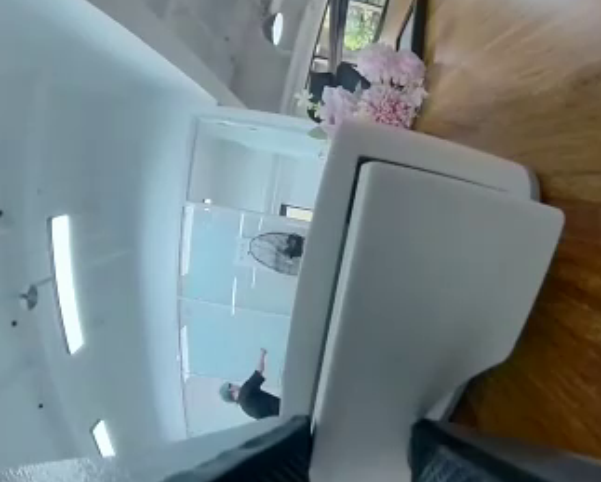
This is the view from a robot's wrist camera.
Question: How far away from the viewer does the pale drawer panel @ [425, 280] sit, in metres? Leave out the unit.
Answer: 0.08

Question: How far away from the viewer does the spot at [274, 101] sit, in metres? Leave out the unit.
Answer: 5.32

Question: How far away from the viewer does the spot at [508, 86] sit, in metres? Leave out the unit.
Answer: 0.12

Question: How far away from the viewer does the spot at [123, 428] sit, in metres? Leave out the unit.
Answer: 3.53

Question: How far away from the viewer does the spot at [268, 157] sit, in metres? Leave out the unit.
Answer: 3.77

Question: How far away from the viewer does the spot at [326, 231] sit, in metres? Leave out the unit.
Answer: 0.10

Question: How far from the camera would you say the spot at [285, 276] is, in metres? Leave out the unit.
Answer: 3.21

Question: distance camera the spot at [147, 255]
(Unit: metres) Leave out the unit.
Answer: 3.33

